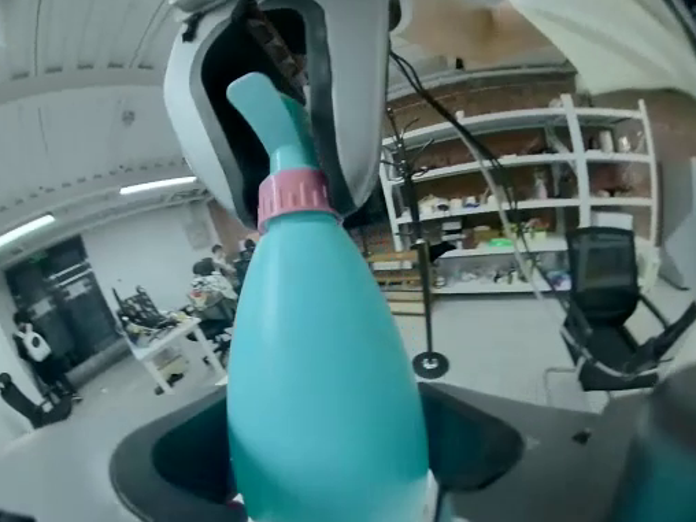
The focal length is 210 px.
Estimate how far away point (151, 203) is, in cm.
370.6
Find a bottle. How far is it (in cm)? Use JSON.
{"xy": [325, 388], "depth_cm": 4.8}
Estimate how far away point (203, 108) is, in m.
0.062
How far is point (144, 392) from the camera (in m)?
2.148
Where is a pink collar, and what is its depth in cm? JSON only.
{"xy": [296, 191], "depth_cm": 6.3}
